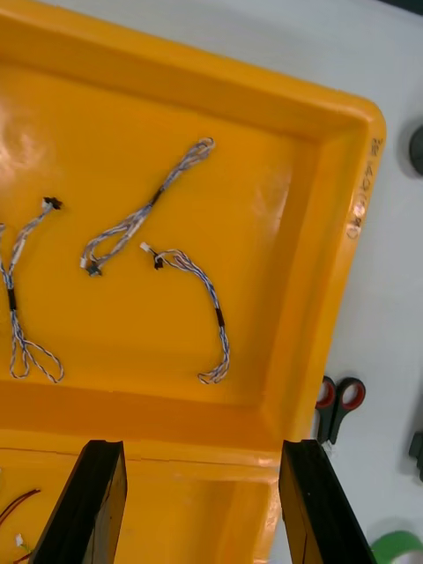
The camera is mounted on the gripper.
The z-distance from the camera to the spot at (300,290) is 32 cm.
Looking through the camera, the spot at (70,401) is about 31 cm away.
The z-distance from the camera to the spot at (266,64) is 30 cm.
